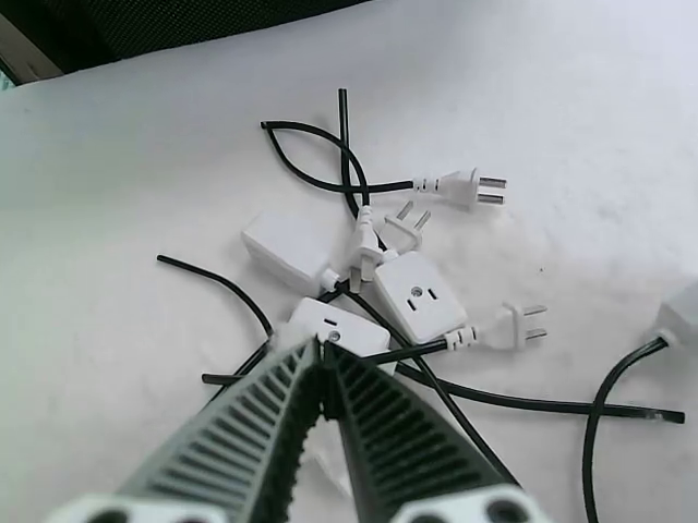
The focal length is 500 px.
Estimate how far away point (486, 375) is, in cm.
22.2
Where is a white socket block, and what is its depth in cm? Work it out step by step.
Location: (412, 289)
Edge pixels: (394, 260), (443, 334)
Size in the image = sqrt((443 - 394)^2 + (334 - 260)^2) = 89 px
True size ≈ 4.0 cm
Distance from the camera = focal length * true size / size in the image = 500 * 4.0 / 89 = 22.5 cm
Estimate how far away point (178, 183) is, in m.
0.28
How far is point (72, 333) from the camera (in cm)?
24.8
